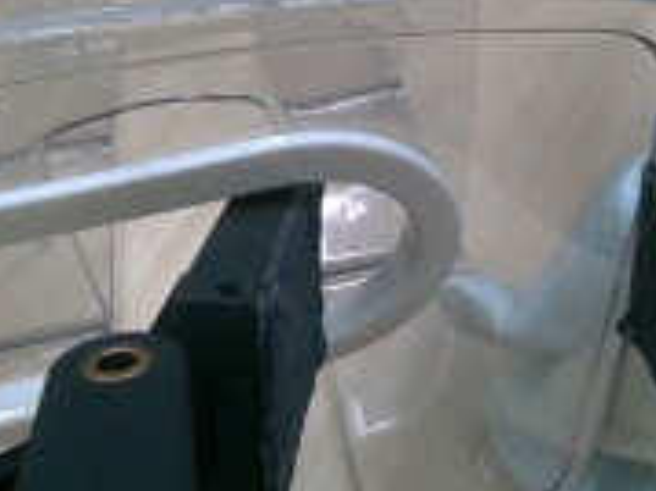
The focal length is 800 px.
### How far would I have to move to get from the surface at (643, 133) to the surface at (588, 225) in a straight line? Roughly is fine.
around 17 mm

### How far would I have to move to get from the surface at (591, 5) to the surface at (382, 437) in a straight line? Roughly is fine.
around 94 mm

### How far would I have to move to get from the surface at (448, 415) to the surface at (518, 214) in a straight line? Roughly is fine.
around 55 mm

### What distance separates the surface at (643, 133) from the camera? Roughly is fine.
around 115 mm

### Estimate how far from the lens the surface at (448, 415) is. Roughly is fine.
around 157 mm

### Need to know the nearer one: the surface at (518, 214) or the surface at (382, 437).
the surface at (518, 214)

